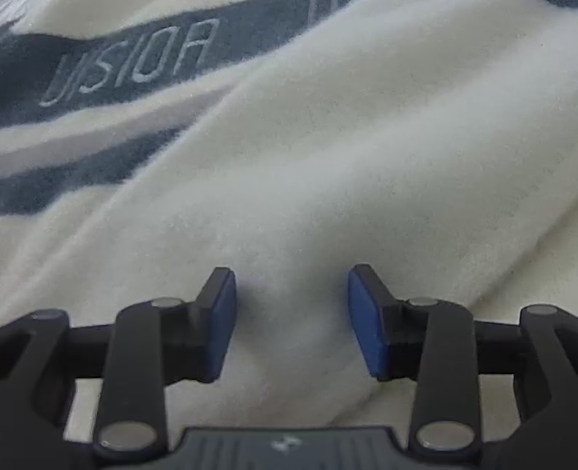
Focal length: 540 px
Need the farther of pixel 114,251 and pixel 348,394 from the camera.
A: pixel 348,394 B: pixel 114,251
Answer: B
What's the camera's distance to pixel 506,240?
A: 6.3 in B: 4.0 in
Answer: A
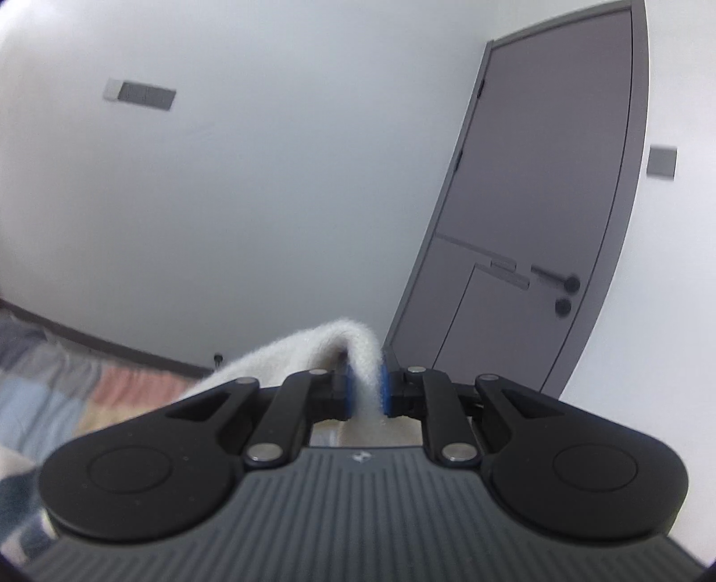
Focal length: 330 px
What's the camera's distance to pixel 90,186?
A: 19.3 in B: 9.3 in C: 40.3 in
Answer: C
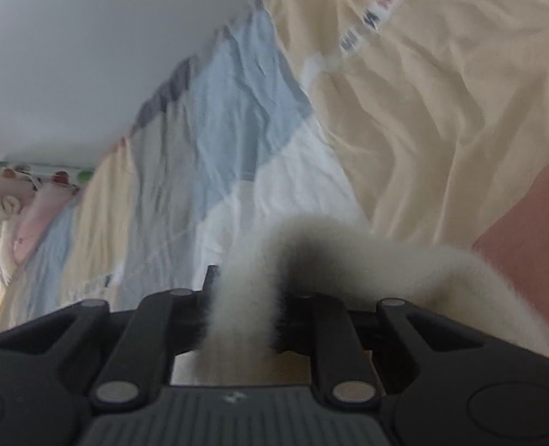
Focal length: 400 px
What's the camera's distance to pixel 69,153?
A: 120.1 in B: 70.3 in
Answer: B
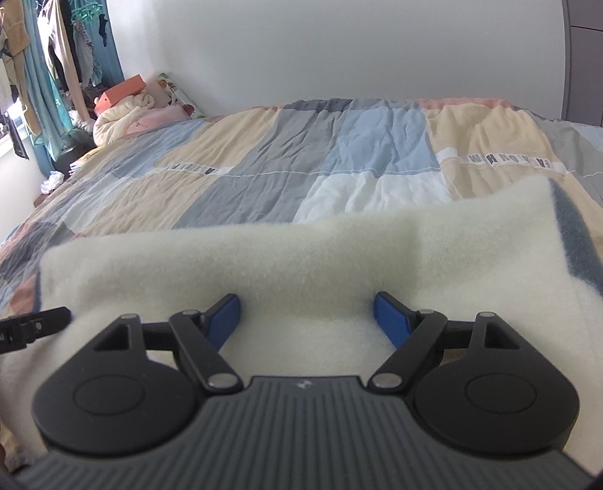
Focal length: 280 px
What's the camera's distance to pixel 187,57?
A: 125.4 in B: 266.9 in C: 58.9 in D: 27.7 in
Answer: C
